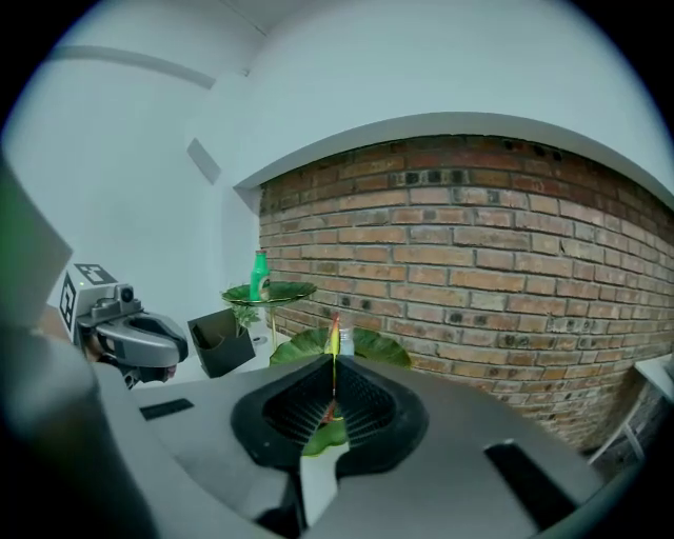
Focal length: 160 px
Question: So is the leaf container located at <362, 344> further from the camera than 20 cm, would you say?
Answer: Yes.

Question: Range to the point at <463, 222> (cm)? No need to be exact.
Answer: About 37 cm.

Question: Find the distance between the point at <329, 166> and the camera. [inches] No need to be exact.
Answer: About 21 in.

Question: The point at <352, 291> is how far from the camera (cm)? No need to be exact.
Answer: About 56 cm.

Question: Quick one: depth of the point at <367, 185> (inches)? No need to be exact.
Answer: About 19 in.

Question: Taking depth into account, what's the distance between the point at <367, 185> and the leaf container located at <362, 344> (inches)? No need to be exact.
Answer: About 19 in.

